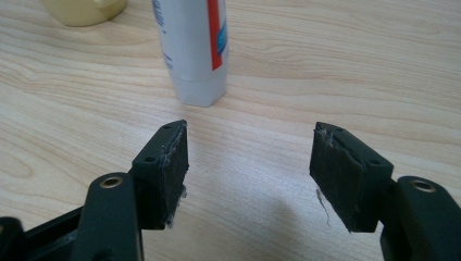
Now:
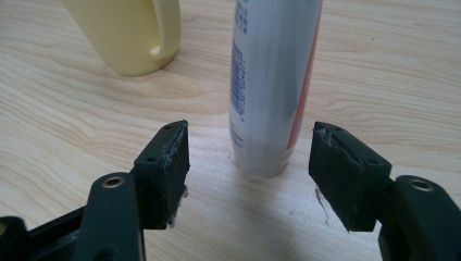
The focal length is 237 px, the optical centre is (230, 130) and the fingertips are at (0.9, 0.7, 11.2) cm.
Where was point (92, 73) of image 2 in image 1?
[35, 24]
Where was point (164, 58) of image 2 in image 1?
[109, 6]
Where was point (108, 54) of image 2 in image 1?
[52, 6]
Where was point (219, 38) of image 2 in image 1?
out of view
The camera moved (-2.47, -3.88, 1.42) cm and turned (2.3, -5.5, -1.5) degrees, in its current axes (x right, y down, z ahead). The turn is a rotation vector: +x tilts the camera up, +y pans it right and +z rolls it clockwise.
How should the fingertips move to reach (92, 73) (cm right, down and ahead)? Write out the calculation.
Same point in image 1: (35, 24)
Lens distortion: small
With the camera's turn undone = (35, 24) rotated by (-2.3, 5.5, 1.5) degrees = (76, 38)
Disparity in y = 38 - 73 = -35 px
Pixels from centre = 38 - 130 = -92 px
Depth = (focal length * move down - pixels from centre * move ahead) / disparity = (237 * (-3.88) - (-92) * 1.42) / (-35) = (-919.56 - (-130.64)) / (-35) = -788.92 / (-35) = 22.5 cm
Right of the camera = (x - centre x) * depth / focal length = (92 - 230) * 22.5 / 237 = -13.1 cm
Down from the camera = (y - centre y) * depth / focal length = (73 - 130) * 22.5 / 237 = -5.4 cm
Offset = (right, down, depth) - fingertips = (-13.1, -5.4, 22.5) - (0.9, 0.7, 11.2) = (-14.0, -6.1, 11.3) cm
Between the fingers? no
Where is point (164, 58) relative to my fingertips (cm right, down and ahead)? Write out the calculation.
Same point in image 1: (109, 6)
Lens distortion: small
With the camera's turn undone = (109, 6) rotated by (-2.3, 5.5, 1.5) degrees = (141, 20)
Disparity in y = 20 - 58 = -38 px
Pixels from centre = 20 - 130 = -110 px
Depth = (focal length * move down - pixels from centre * move ahead) / disparity = (237 * (-3.88) - (-110) * 1.42) / (-38) = (-919.56 - (-156.2)) / (-38) = -763.36 / (-38) = 20.1 cm
Right of the camera = (x - centre x) * depth / focal length = (164 - 230) * 20.1 / 237 = -5.6 cm
Down from the camera = (y - centre y) * depth / focal length = (58 - 130) * 20.1 / 237 = -6.1 cm
Offset = (right, down, depth) - fingertips = (-5.6, -6.1, 20.1) - (0.9, 0.7, 11.2) = (-6.5, -6.8, 8.9) cm
Between the fingers? no
